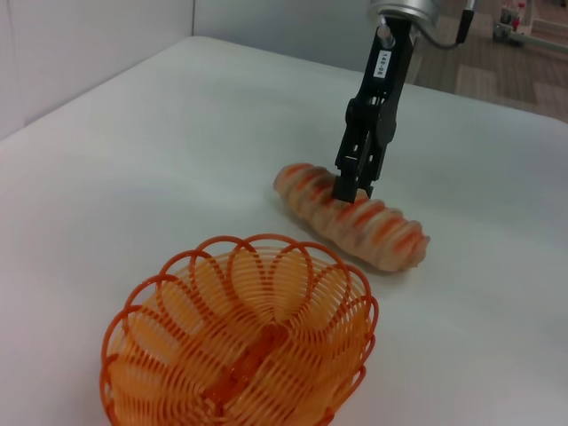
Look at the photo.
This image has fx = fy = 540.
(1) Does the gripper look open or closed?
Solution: It looks closed.
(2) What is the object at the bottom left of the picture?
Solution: It is an orange woven basket with a looped rim.
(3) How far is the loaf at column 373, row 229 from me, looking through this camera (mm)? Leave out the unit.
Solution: 422
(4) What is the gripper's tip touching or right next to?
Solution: The bread loaf.
